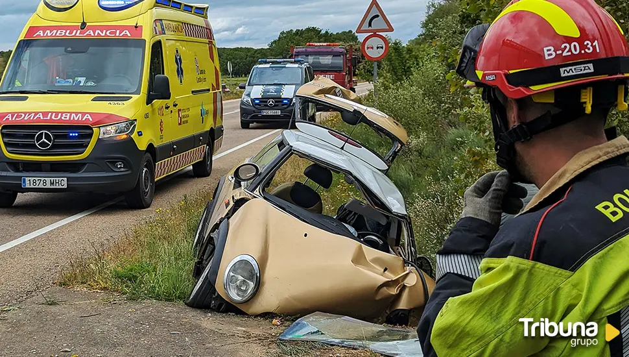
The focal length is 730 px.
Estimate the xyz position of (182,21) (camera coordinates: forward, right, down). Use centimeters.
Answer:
(1180, -214, -254)

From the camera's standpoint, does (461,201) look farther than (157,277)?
Yes

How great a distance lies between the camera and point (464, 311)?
168 centimetres

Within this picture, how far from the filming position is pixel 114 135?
905 centimetres

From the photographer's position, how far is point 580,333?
154 cm

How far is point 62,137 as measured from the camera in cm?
891

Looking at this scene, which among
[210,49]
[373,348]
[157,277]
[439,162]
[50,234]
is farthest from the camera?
[210,49]

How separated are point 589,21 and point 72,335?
3.45 meters

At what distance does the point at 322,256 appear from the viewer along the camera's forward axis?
4.59 m

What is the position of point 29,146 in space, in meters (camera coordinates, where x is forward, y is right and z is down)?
(8.96, -3.51, -0.40)

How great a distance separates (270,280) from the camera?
15.0 feet

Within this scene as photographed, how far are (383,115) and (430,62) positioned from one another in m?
9.61

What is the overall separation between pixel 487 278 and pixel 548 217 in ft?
0.63

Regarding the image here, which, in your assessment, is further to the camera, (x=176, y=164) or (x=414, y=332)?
(x=176, y=164)

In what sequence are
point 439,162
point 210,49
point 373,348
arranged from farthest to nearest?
1. point 210,49
2. point 439,162
3. point 373,348

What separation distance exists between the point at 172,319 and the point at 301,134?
1787 mm

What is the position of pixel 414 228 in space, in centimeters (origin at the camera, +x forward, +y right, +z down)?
(675, 92, 46)

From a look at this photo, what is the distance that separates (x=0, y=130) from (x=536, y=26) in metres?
8.40

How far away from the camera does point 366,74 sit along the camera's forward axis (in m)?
27.2

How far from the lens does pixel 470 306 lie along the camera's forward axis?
167cm

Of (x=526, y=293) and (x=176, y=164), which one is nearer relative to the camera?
(x=526, y=293)

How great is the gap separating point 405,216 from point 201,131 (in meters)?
7.81

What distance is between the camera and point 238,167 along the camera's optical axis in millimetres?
5609
